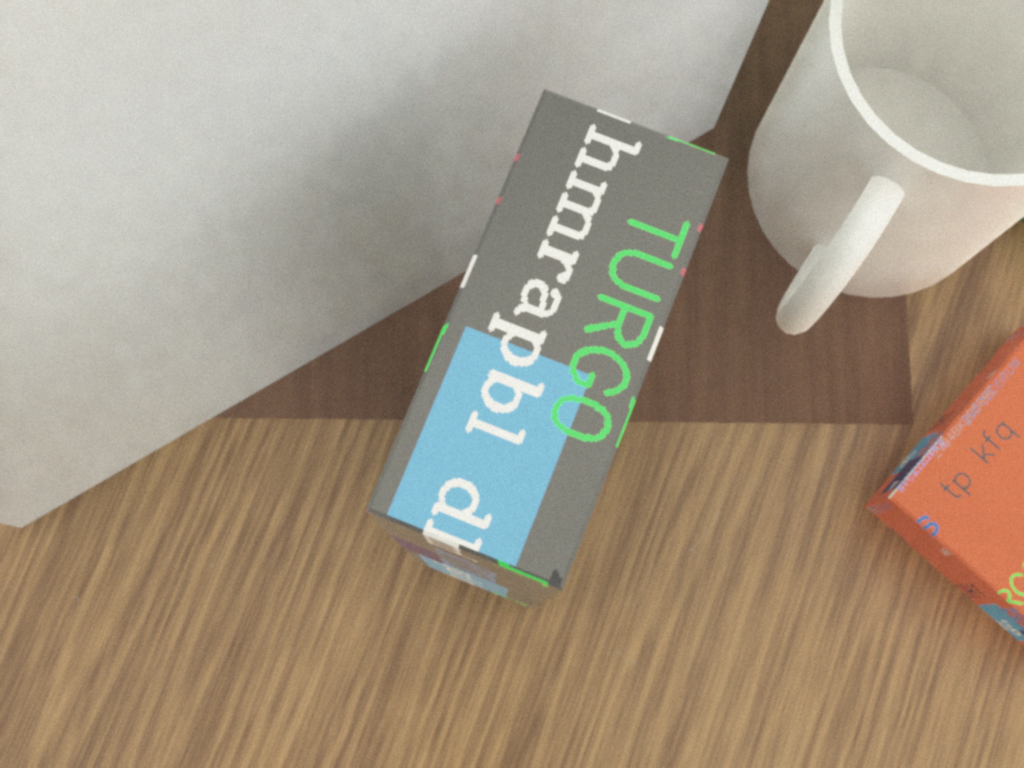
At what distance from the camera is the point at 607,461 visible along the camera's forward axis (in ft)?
0.766

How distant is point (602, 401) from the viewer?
0.236 m

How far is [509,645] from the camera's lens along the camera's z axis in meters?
0.394

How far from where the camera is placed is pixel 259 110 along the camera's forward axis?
0.238 metres

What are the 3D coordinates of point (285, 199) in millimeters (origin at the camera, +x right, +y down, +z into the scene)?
(-51, -41, 282)

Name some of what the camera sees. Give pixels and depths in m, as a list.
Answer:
- mug (848, 154): 0.335 m

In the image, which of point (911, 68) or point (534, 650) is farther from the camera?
point (911, 68)

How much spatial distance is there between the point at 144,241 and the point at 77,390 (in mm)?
72

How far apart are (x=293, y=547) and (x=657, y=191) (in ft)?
0.668

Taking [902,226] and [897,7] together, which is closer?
[902,226]

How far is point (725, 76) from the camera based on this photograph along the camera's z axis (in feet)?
1.256

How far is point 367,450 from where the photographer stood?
405mm

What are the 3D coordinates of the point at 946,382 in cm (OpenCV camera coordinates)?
(14.3, 0.0, 41.2)

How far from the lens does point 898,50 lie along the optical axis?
415mm

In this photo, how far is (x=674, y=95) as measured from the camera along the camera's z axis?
0.371 m

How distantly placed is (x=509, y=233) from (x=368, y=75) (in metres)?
0.044

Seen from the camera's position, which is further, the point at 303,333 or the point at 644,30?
the point at 303,333

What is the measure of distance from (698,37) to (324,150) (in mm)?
121
